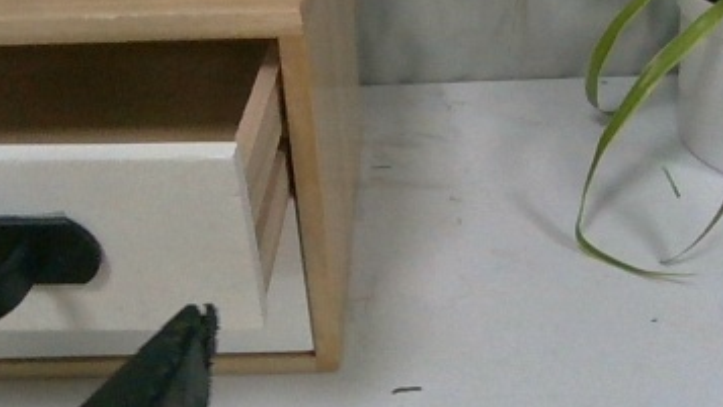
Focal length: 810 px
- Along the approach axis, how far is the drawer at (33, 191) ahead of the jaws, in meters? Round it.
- Something like 0.14 m.
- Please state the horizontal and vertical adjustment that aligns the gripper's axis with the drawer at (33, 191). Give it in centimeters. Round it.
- Move 13 cm to the left and 8 cm down.
